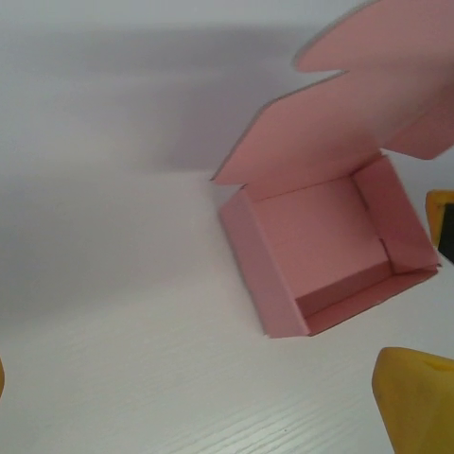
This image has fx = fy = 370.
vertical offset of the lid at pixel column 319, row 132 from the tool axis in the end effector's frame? up 0.027 m
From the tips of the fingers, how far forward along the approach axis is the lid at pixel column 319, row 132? 0.145 m
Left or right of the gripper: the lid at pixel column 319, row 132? right
